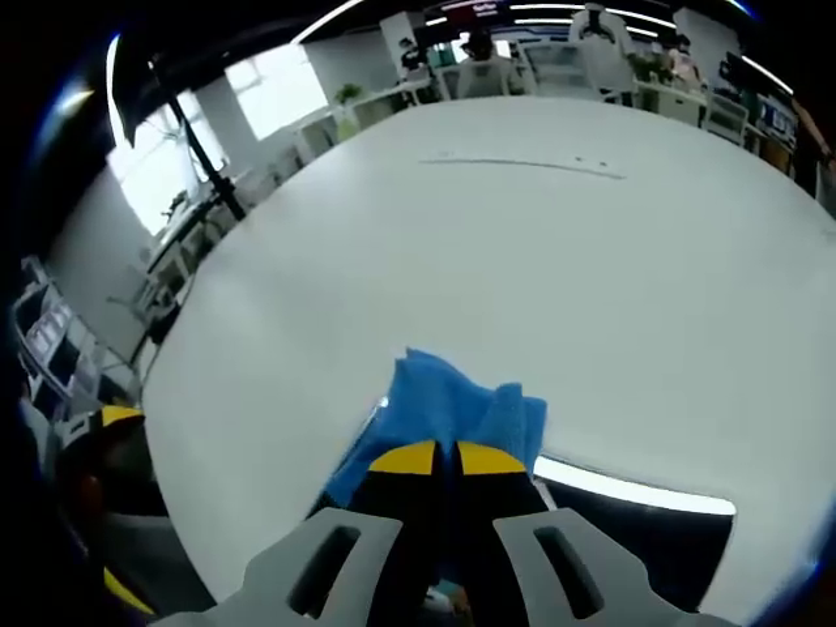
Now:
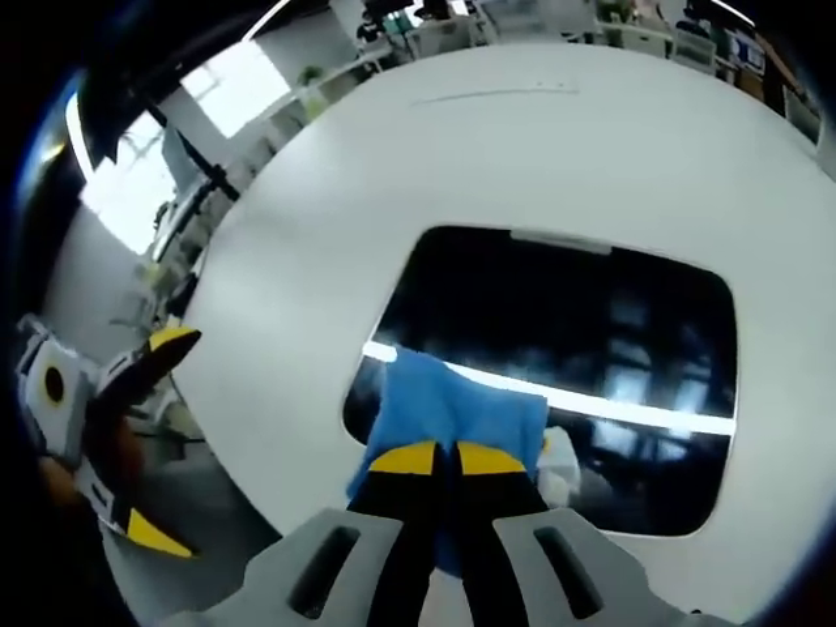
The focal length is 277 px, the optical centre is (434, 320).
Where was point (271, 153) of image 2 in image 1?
[296, 165]
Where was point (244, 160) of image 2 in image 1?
[270, 165]
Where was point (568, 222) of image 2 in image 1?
[575, 427]
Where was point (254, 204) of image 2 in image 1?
[244, 243]
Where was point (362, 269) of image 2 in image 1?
[312, 415]
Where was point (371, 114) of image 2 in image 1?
[382, 162]
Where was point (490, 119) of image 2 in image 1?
[512, 206]
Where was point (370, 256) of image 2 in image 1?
[323, 400]
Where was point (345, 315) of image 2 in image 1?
[288, 466]
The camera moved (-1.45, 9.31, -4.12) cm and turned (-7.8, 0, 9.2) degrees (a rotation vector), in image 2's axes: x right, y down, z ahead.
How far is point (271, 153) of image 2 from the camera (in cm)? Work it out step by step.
In image 1: (296, 165)
Lens distortion: too large to triangulate
Estimated depth ≈ 339.2 cm
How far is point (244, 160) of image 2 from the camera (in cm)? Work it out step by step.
In image 1: (270, 165)
Lens distortion: too large to triangulate
Estimated depth ≈ 308.5 cm
